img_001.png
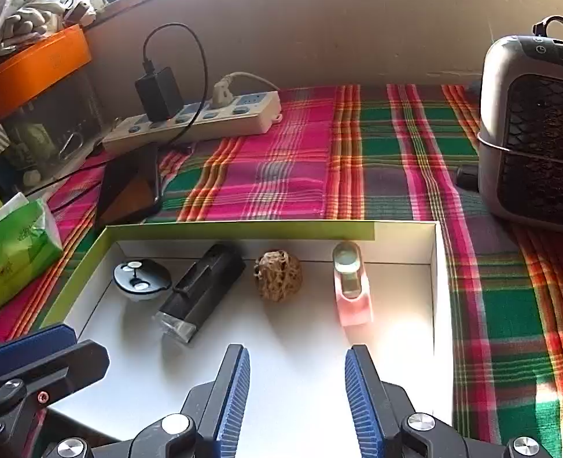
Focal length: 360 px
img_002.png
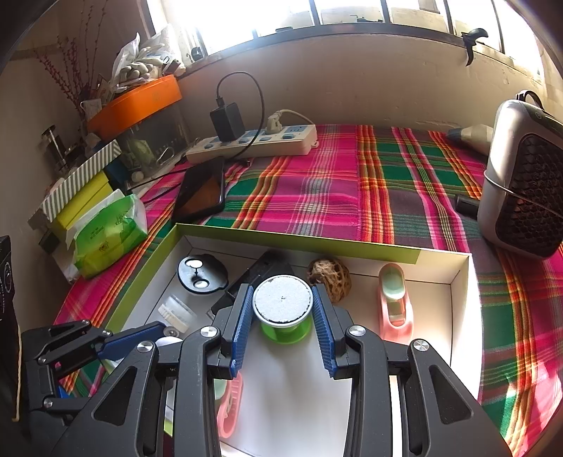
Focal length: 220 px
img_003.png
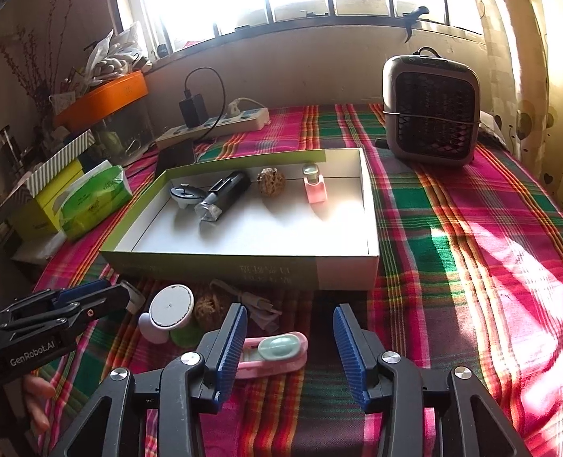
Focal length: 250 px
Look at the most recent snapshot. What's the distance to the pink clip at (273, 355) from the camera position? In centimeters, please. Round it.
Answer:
12 centimeters.
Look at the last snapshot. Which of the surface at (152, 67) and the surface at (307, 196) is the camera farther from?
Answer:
The surface at (152, 67).
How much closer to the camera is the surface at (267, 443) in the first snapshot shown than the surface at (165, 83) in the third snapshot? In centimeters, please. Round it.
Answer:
39 centimeters.
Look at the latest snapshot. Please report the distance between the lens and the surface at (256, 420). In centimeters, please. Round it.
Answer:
11 centimeters.
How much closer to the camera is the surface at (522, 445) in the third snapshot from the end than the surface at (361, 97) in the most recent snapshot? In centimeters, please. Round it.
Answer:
45 centimeters.
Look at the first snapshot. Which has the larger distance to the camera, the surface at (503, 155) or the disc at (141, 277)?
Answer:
The disc at (141, 277).
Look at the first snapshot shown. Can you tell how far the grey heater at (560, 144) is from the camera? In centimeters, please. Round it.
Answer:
16 centimeters.
